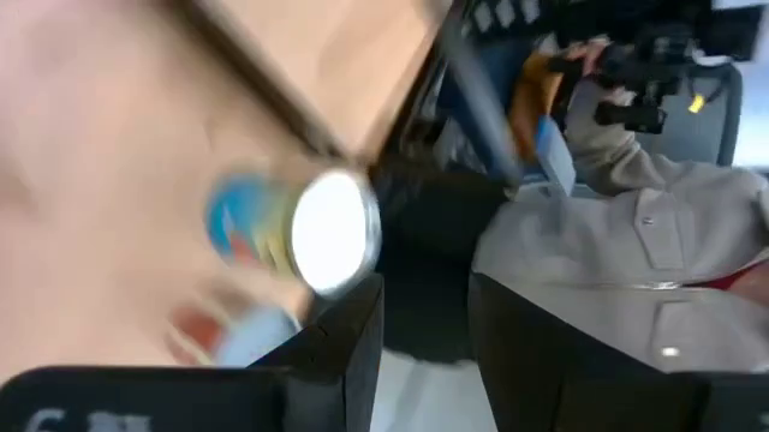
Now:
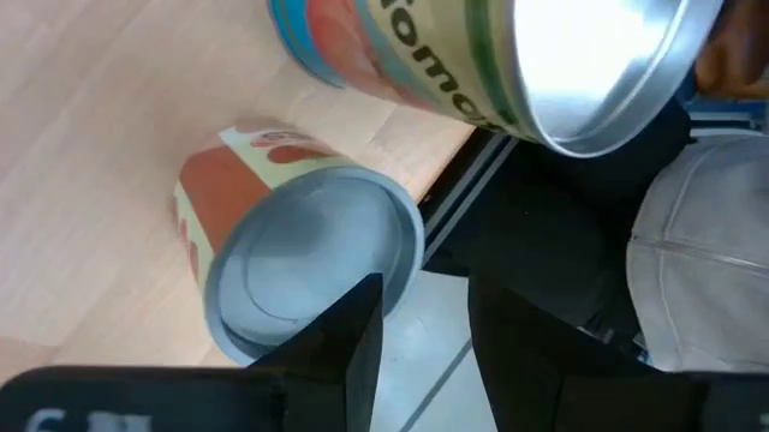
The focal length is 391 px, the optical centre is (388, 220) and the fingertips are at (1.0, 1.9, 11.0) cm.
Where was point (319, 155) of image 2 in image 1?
[245, 302]
